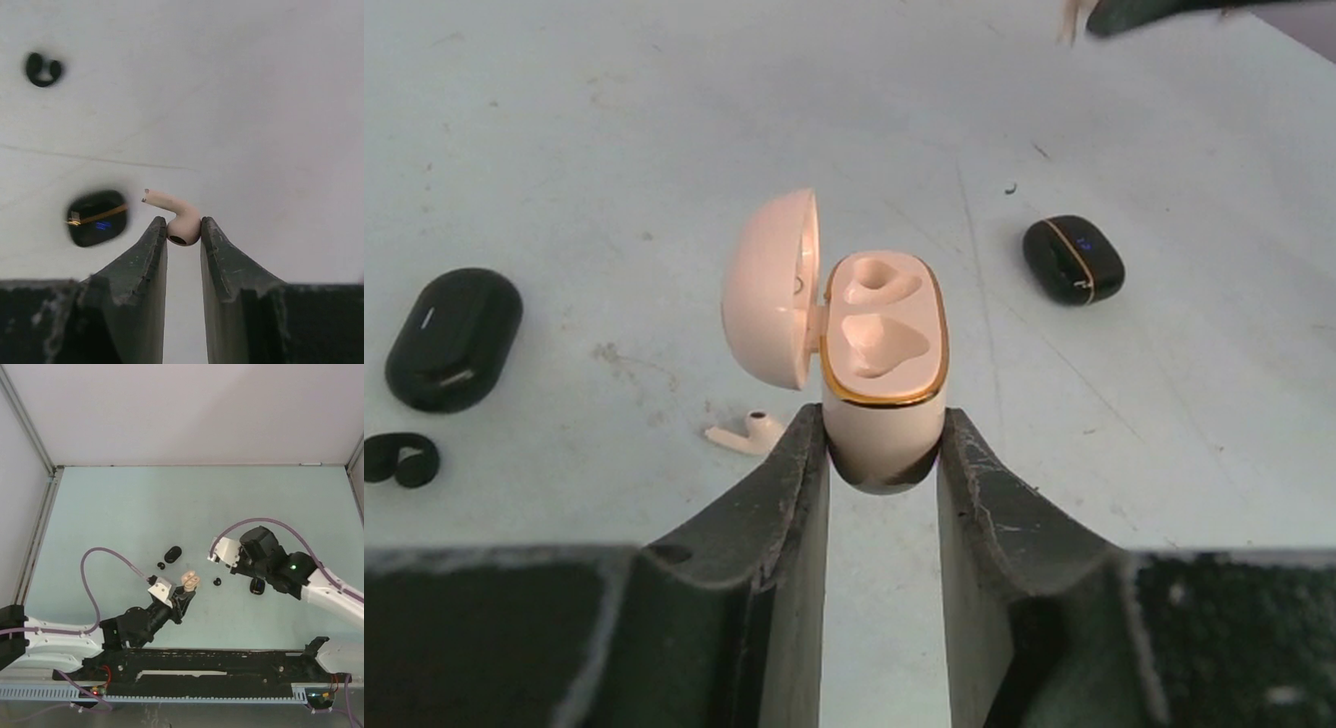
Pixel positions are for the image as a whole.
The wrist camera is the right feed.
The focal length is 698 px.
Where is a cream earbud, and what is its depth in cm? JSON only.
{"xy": [756, 430], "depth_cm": 28.0}
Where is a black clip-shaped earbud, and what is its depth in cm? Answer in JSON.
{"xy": [393, 458], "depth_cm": 25.1}
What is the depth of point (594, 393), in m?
0.29
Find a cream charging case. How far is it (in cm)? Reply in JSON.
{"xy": [883, 356], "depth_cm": 12.3}
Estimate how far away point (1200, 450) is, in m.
0.32
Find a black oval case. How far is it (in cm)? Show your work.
Position in the image: (454, 336)
Opposite edges: (422, 409), (492, 270)
Span in the image = √((492 - 422)² + (409 - 270)²) = 156 px
Physical span ≈ 6.2 cm
Distance from the camera = focal length · physical span / span in the image = 698 · 6.2 / 156 = 27.7 cm
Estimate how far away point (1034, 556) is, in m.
0.07
